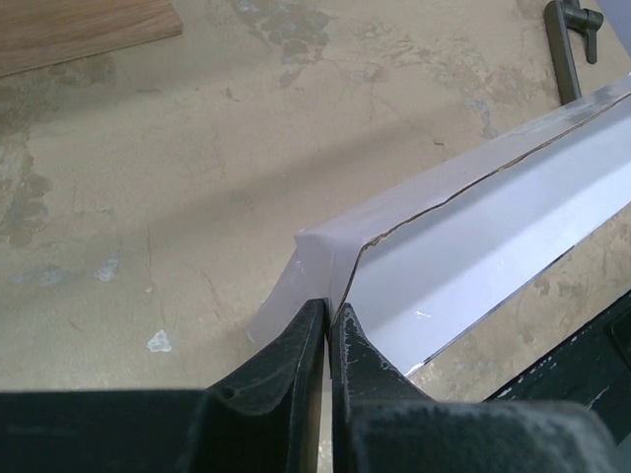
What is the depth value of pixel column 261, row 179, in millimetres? 395 mm.
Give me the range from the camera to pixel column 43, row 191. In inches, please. 13.5 in.
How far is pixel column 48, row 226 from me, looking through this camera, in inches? 13.3 in.
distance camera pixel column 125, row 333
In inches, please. 12.9 in.
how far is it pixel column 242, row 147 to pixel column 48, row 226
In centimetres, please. 16.5 cm.
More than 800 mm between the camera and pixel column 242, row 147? No.
